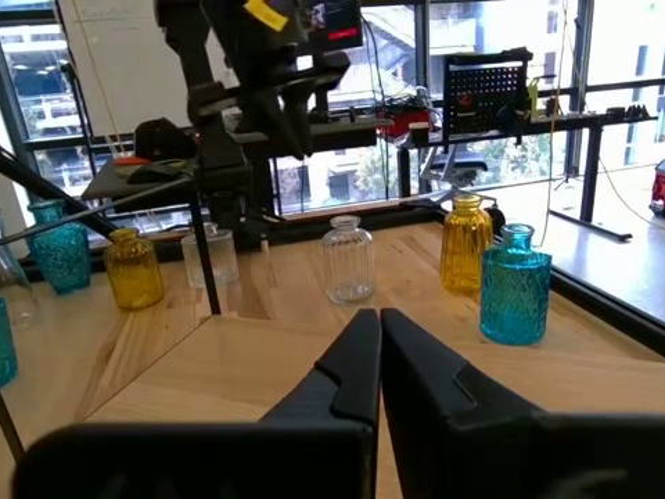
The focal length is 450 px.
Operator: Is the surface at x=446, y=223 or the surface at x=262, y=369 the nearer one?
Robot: The surface at x=262, y=369 is closer.
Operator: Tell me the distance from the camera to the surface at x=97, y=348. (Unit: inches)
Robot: Roughly 19.3 inches from the viewpoint.
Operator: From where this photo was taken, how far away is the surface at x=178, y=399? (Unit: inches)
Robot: 12.7 inches from the camera.
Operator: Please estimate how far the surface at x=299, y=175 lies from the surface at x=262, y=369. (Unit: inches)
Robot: I'd say 120.4 inches.
